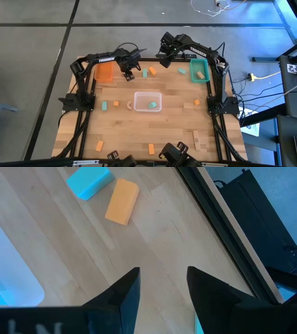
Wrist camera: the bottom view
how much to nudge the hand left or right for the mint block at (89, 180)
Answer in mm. Left by 96 millimeters
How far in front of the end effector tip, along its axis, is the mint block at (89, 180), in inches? 5.6 inches
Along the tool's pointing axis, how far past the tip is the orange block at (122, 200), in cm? 13.0 centimeters
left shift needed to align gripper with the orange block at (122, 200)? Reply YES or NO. YES
